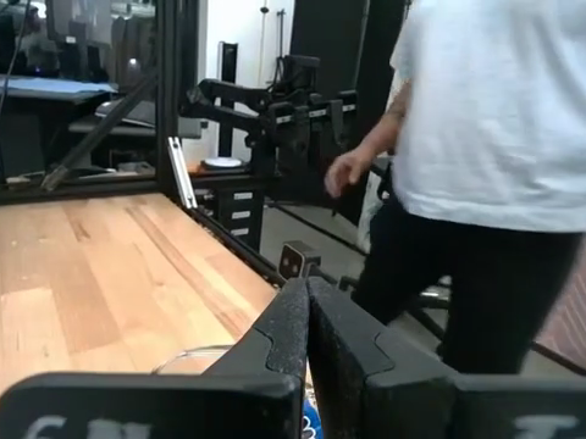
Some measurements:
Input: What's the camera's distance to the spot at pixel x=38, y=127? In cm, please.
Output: About 102.3 cm.
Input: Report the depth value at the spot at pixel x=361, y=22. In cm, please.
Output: About 247.4 cm.
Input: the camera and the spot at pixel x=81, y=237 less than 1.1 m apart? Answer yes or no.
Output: Yes.
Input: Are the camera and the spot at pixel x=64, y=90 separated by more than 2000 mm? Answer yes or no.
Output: No.
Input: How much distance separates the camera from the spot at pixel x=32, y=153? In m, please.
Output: About 1.040 m.
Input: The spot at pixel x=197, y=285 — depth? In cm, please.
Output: About 46.6 cm.
